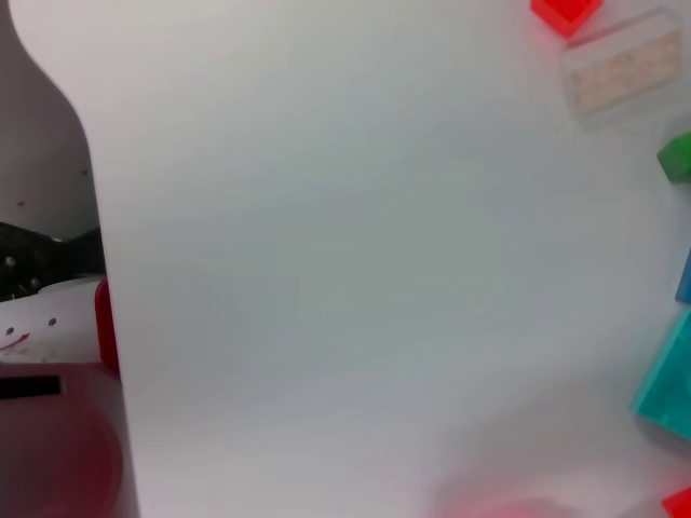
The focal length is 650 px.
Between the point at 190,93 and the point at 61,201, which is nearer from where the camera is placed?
the point at 190,93

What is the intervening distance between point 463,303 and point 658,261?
0.185 ft

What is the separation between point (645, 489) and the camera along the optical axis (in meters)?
0.18

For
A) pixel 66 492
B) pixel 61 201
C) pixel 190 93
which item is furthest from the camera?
pixel 61 201

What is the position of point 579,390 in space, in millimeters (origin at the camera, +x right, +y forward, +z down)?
(65, 190, 37)

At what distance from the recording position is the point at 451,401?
196 mm

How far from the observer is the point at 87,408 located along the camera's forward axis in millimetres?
612

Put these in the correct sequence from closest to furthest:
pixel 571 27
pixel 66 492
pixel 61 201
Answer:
pixel 571 27, pixel 66 492, pixel 61 201

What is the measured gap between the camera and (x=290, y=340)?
0.21 metres

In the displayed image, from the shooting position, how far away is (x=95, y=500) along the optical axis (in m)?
0.58

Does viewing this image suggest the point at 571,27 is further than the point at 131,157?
No

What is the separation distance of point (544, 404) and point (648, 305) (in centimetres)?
4.1

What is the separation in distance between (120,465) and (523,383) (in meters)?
0.53

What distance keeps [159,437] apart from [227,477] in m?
0.03

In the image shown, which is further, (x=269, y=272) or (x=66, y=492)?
(x=66, y=492)

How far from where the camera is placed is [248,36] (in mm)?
223

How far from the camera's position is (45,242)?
101.7cm

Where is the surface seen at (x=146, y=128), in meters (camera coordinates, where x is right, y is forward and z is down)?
(-0.071, 0.226, -0.046)

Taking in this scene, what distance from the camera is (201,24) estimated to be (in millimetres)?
227

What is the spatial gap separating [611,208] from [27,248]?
0.98 metres

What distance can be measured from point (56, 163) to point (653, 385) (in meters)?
0.78

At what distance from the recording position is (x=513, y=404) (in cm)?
19.3

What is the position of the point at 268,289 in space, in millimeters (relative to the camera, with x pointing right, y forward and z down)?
(-27, 211, 9)
